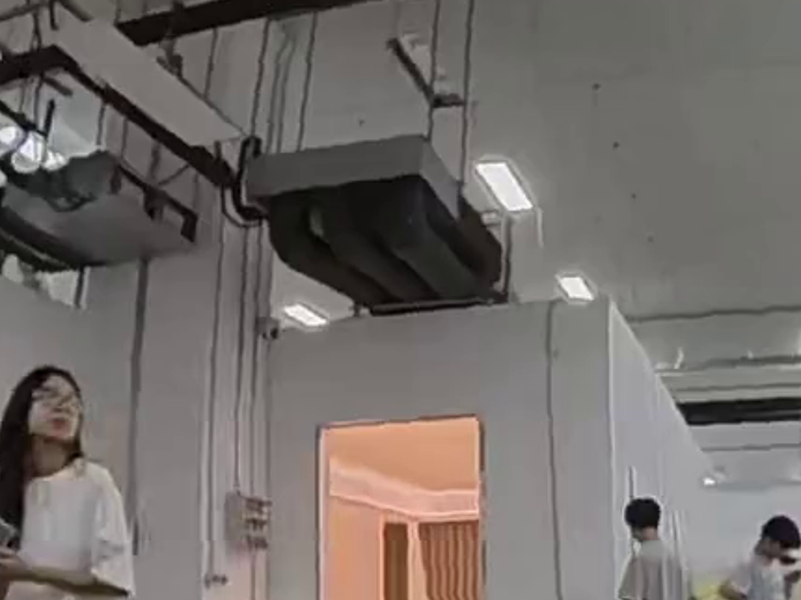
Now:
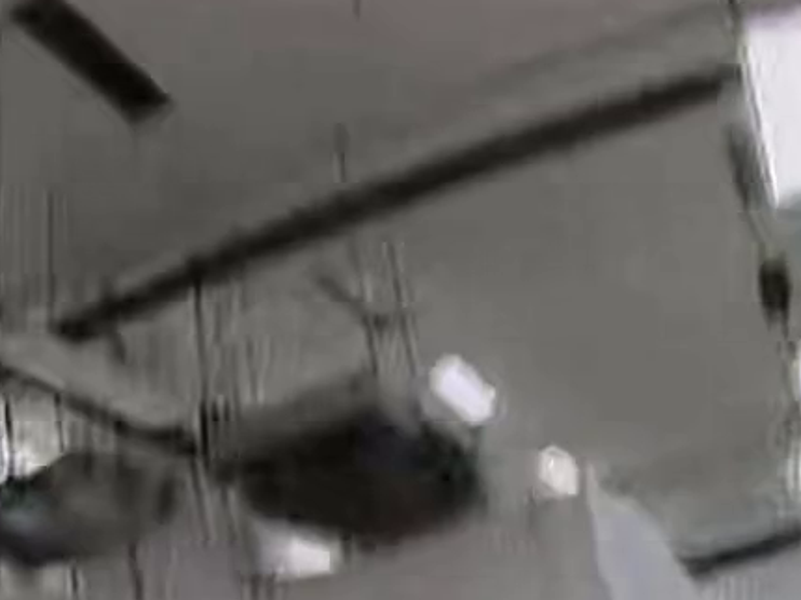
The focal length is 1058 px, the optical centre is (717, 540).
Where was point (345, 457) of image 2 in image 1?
[380, 216]
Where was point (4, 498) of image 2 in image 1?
[29, 188]
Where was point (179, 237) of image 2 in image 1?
out of view
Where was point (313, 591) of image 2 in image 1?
[314, 348]
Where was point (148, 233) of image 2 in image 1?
out of view
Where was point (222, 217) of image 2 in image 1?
out of view
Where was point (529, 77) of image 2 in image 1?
out of view
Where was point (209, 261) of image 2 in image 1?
out of view
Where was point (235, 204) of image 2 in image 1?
out of view
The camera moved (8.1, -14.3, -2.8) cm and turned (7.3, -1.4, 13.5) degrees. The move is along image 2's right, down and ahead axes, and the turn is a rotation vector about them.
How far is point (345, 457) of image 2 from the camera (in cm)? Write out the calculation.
Same point in image 1: (380, 216)
Lens distortion: too large to triangulate
Depth by eye ≈ 562.8 cm
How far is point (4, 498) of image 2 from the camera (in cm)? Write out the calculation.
Same point in image 1: (29, 188)
Lens distortion: too large to triangulate
Depth by eye ≈ 510.3 cm
